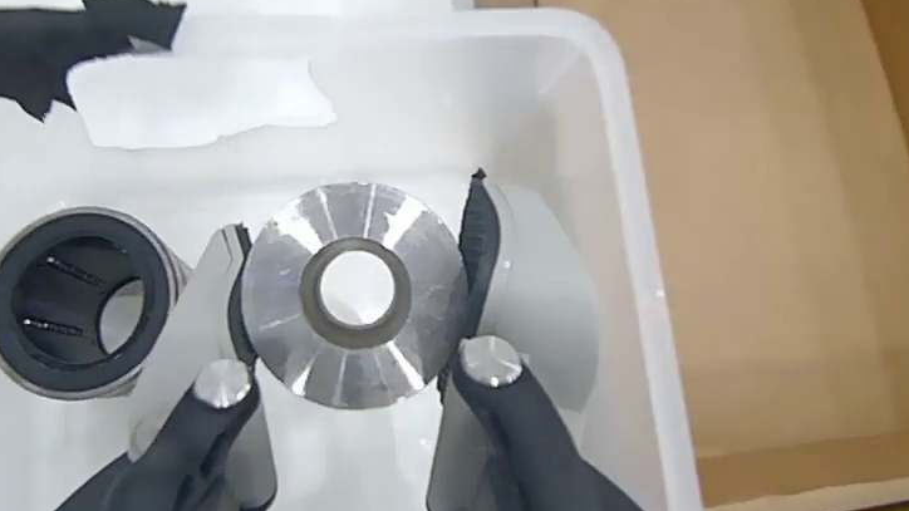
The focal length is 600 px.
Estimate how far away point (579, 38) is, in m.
0.157
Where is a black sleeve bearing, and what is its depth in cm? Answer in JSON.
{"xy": [79, 310], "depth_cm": 19.8}
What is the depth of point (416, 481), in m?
0.218
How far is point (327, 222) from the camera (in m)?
0.111
